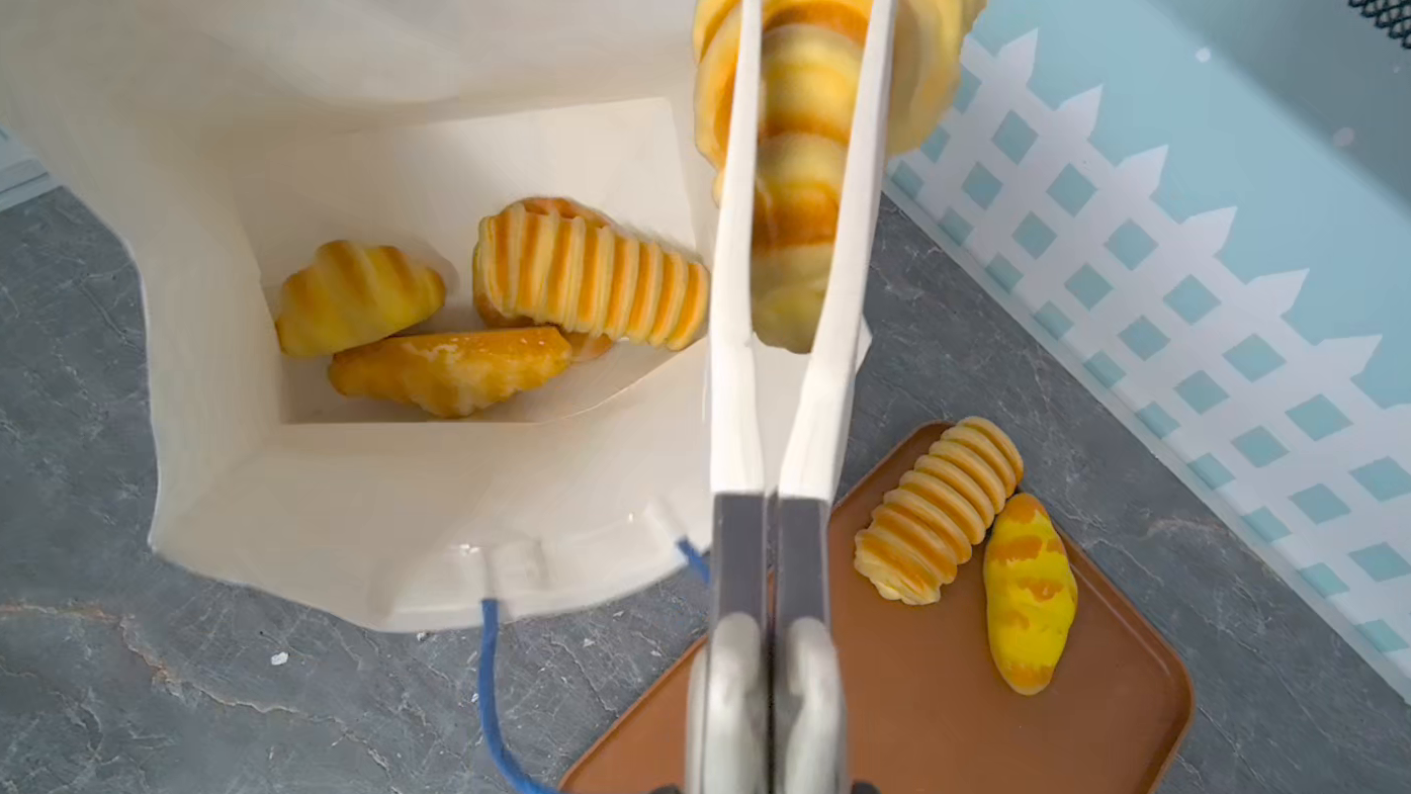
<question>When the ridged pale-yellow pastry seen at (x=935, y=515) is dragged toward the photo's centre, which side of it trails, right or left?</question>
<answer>right</answer>
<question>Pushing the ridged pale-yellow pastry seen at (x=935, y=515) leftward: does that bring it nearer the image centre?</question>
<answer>yes</answer>
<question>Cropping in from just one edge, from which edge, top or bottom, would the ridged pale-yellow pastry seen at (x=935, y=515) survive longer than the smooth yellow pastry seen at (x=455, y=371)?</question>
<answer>top</answer>
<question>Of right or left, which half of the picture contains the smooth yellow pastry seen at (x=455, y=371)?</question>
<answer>left</answer>
